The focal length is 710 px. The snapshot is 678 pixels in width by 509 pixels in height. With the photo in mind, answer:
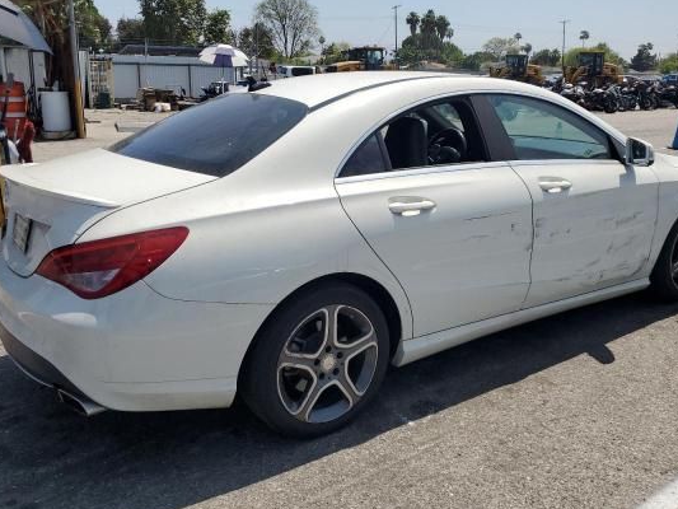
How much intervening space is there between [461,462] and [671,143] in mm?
15175

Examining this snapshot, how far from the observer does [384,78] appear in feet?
12.0

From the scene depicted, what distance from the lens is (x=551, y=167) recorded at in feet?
12.6

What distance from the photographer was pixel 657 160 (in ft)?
14.9

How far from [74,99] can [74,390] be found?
14737 millimetres

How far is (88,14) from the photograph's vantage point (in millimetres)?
37025

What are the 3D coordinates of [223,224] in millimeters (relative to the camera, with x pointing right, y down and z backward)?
(-445, -116, -2730)

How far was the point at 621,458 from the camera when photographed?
2968mm

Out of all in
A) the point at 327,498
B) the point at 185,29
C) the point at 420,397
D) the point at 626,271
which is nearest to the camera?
the point at 327,498

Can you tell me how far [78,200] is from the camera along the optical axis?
2.77 metres

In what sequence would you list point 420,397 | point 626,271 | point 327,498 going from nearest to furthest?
point 327,498 → point 420,397 → point 626,271

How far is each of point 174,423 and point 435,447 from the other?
3.92ft

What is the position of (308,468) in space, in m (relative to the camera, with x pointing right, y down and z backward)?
(-0.12, 0.88, -2.91)

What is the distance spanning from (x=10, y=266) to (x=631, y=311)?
12.3ft

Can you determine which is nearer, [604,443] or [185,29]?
[604,443]

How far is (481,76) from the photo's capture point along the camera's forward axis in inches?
154

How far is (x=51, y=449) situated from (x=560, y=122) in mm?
3178

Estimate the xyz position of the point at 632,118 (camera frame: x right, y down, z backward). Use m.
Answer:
(10.57, -4.87, -25.00)

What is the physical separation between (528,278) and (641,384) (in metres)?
0.80

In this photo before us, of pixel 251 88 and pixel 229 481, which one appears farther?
pixel 251 88

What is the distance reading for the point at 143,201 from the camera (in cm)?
275

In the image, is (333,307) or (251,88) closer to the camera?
(333,307)

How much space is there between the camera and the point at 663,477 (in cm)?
283
